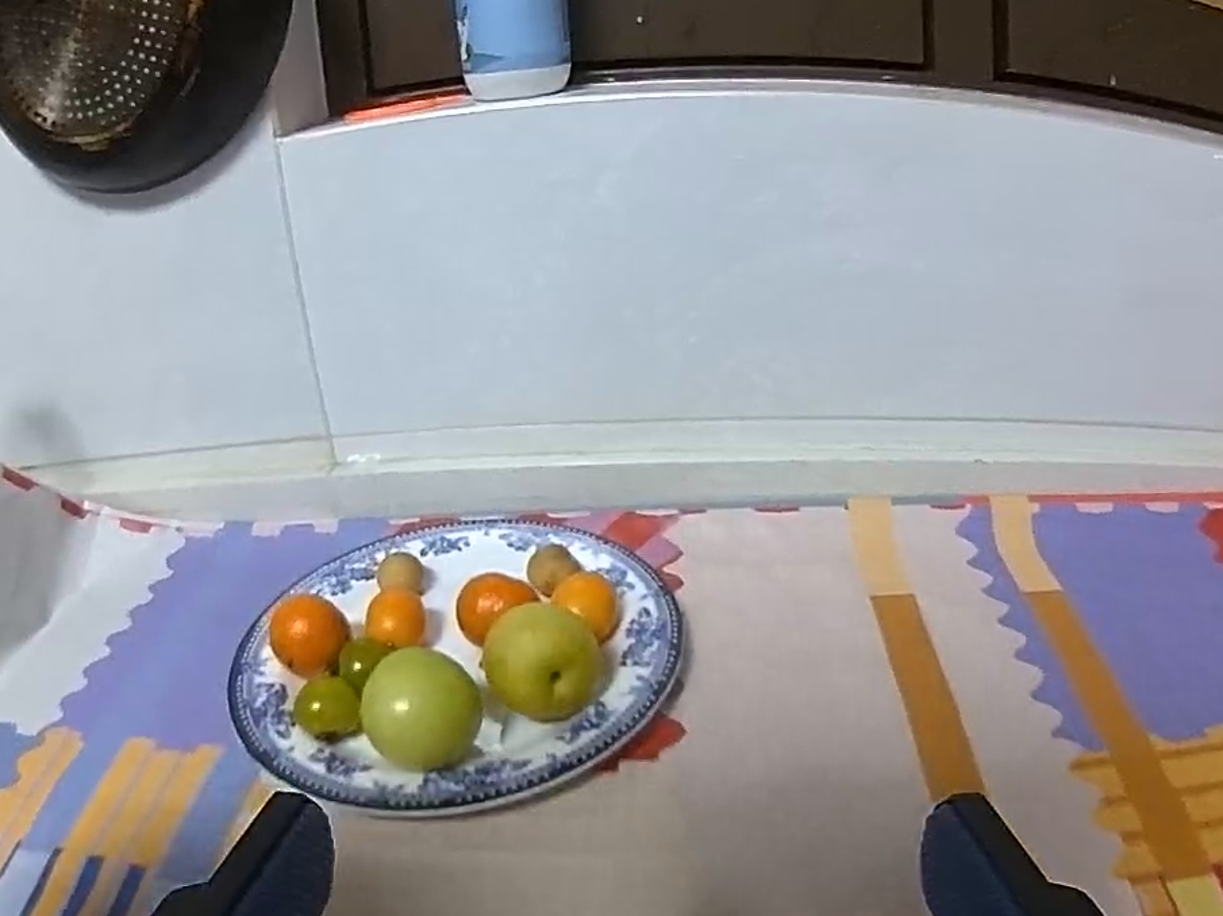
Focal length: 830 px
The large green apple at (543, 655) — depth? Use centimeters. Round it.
approximately 34 centimeters

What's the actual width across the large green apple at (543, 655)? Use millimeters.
approximately 48 millimeters

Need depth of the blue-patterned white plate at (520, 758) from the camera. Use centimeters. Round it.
approximately 33 centimeters

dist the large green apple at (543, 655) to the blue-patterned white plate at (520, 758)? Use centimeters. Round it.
approximately 4 centimeters

